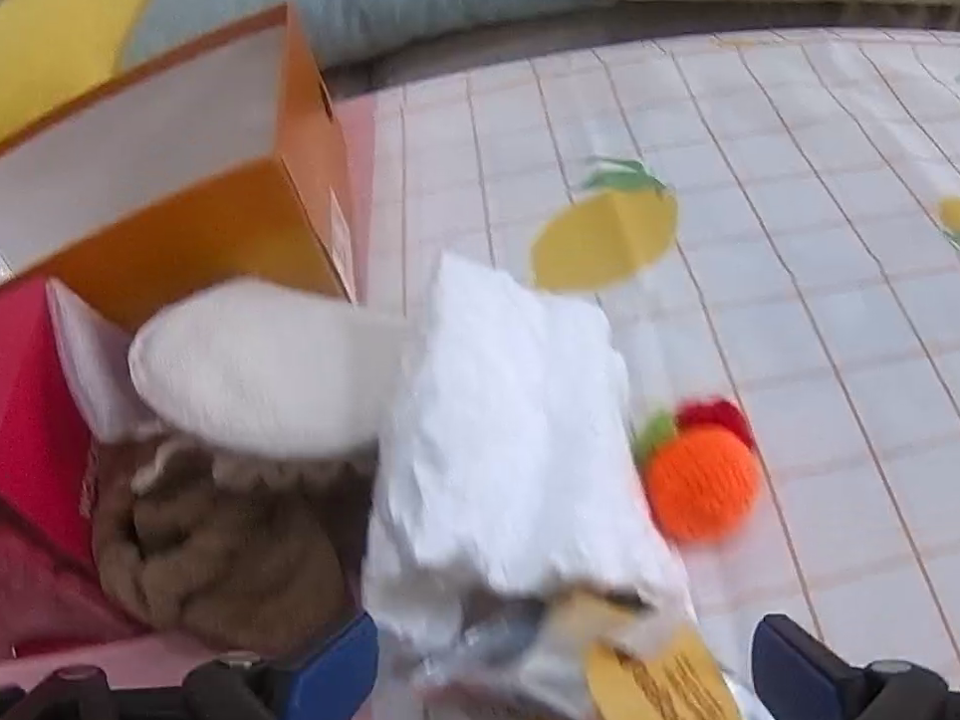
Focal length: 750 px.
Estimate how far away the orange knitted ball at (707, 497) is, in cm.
27.0
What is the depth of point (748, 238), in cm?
37.9
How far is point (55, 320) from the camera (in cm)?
24.4
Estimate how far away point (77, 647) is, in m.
0.29
